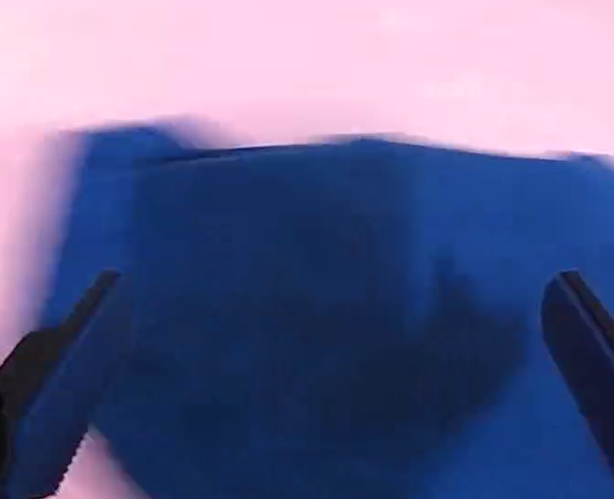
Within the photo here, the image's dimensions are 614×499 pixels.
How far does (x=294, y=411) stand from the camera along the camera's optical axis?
184mm

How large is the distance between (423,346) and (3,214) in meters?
0.18

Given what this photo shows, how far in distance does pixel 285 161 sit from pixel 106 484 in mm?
143

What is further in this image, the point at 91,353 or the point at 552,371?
the point at 552,371

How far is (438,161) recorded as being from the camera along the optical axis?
9.24 inches

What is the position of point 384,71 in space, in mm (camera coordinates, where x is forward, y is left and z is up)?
(278, -40, 91)

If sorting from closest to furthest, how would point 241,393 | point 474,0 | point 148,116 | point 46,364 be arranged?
point 46,364 < point 241,393 < point 148,116 < point 474,0

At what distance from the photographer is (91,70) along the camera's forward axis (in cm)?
25.6

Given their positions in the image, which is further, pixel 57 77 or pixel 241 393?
pixel 57 77

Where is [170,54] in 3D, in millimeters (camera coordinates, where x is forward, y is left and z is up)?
(265, 69, 95)

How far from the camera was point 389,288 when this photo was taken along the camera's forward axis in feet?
0.68

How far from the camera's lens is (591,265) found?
22.6 centimetres

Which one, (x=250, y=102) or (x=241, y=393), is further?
(x=250, y=102)

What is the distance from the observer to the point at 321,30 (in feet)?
0.92

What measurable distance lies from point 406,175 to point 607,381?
0.15m

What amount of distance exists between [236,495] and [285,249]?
8.8 cm

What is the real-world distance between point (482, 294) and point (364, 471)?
0.268 ft

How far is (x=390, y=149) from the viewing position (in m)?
0.23

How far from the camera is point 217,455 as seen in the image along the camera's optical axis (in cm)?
17.6

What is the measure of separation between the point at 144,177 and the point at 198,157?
0.077ft

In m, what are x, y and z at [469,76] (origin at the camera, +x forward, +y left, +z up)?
(0.285, -0.088, 0.091)

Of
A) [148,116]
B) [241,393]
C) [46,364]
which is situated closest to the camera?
[46,364]

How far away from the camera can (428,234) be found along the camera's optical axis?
21.7 cm
